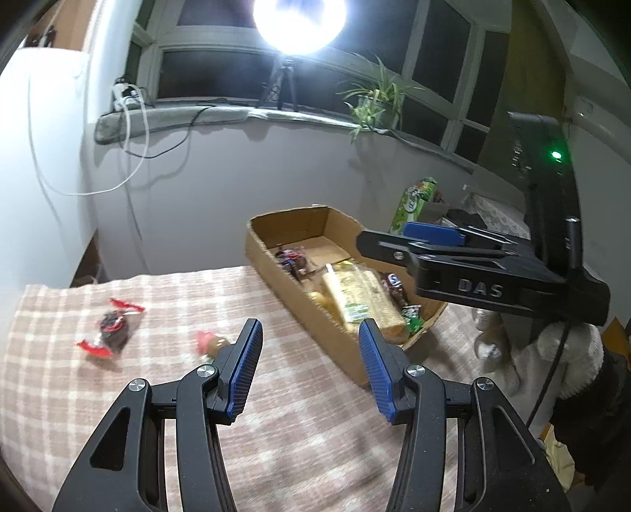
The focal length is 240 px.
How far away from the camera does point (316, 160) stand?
26.88 inches

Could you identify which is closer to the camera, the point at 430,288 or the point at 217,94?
the point at 430,288

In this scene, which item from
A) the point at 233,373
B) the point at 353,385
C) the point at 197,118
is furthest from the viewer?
the point at 197,118

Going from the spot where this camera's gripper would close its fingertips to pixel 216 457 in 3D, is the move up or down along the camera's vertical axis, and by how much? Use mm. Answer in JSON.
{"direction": "down", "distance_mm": 17}

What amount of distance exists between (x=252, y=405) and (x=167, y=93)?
141.8 centimetres

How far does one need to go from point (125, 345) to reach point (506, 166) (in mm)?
1642

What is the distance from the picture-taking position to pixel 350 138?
675mm

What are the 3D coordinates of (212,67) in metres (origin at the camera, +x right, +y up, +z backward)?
(-0.519, 1.029, -0.890)

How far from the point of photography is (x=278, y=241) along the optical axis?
0.384 meters

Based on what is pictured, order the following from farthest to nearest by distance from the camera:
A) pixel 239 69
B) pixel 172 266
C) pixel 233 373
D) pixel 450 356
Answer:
pixel 239 69 → pixel 172 266 → pixel 450 356 → pixel 233 373

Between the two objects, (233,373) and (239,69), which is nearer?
(233,373)

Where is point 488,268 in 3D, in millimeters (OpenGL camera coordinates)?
(75, -3, -82)

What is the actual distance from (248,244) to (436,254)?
0.265 metres

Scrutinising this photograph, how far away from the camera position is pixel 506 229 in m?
0.911

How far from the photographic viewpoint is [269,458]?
0.498ft

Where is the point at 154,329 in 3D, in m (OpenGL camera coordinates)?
(-0.173, -0.075, -0.221)

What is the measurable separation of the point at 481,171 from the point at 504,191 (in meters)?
0.379

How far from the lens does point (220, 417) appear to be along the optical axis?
6.3cm

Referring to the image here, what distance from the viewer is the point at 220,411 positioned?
0.062 metres

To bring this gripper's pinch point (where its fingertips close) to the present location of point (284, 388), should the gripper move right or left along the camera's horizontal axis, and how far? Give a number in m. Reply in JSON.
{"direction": "left", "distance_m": 0.026}

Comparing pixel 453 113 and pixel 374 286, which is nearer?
pixel 374 286

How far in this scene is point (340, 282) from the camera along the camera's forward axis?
28.5cm

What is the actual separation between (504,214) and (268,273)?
1.220 m

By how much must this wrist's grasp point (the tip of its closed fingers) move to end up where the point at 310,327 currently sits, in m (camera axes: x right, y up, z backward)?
(0.000, -0.036, -0.128)

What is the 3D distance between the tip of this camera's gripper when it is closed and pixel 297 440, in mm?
129

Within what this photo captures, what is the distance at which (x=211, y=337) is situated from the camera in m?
0.223

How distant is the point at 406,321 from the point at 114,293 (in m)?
0.378
